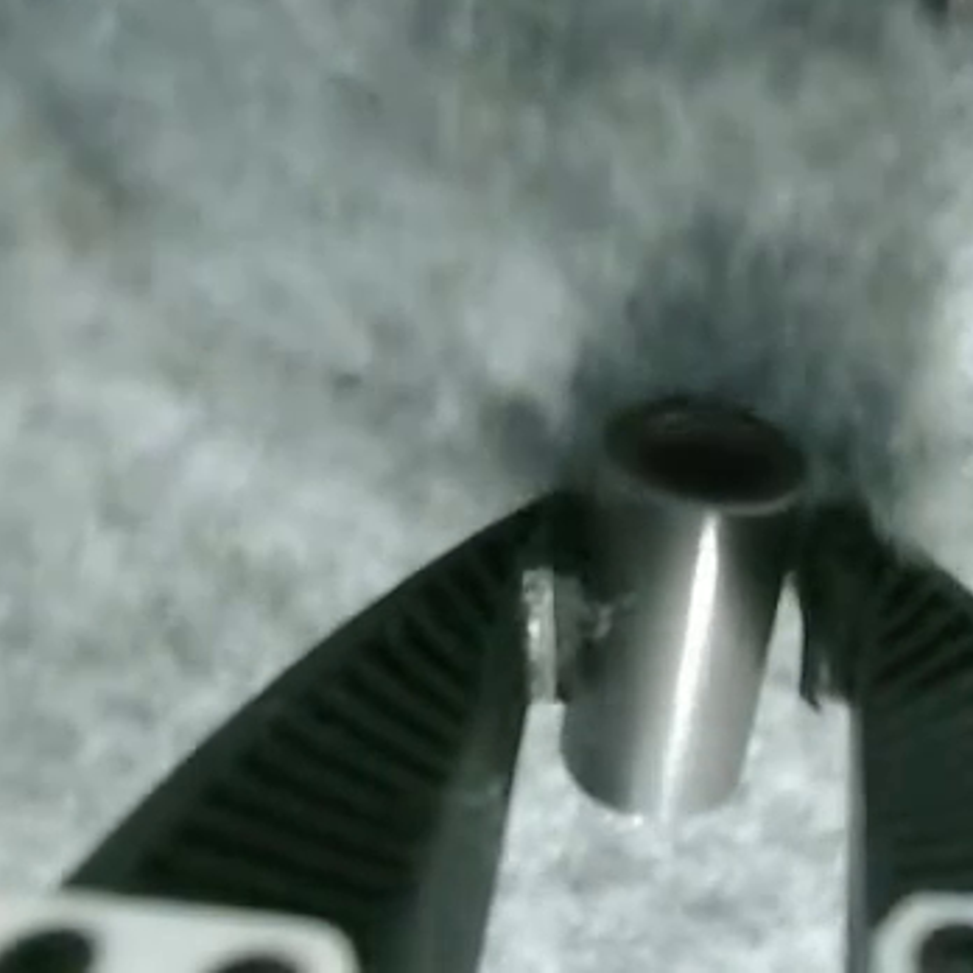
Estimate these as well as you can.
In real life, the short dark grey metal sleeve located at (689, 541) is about 0.038 m long.
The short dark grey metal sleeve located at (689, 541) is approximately 0.017 m in width.
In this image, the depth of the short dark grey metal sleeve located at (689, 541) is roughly 0.102 m.
